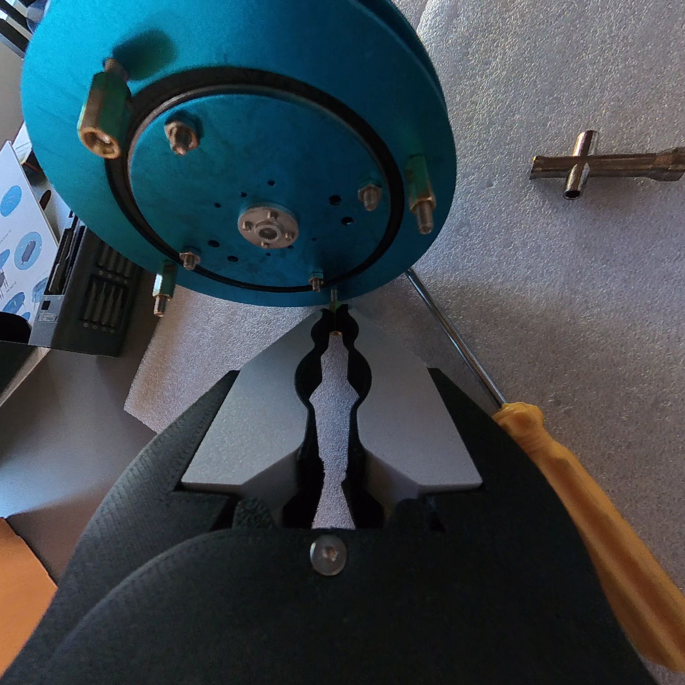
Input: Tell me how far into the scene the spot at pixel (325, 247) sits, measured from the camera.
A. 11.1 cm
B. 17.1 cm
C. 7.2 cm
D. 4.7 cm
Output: A
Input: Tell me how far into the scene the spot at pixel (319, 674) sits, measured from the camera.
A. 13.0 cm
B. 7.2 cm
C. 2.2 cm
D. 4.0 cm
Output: D
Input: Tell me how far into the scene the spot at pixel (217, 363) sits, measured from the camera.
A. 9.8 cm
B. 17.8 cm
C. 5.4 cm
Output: B
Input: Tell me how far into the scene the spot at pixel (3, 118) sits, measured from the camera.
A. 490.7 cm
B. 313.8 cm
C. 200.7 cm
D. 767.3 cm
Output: C
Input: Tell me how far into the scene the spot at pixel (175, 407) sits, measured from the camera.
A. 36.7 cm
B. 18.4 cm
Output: B
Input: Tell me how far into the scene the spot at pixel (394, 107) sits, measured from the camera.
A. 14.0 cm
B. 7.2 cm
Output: B
